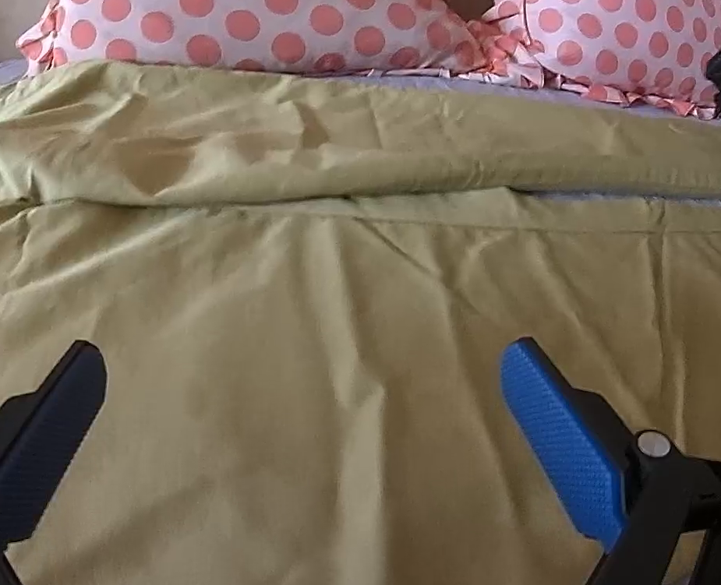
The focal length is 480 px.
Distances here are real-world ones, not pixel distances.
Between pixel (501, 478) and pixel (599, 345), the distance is 7.9 cm.
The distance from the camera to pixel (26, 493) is 6.5 cm.
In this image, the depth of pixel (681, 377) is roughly 17.0 cm.
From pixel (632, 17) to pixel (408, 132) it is 31.9 cm.
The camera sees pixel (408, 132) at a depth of 31.7 cm.
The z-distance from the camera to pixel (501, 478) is 14.0 cm.
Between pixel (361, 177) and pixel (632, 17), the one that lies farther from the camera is pixel (632, 17).
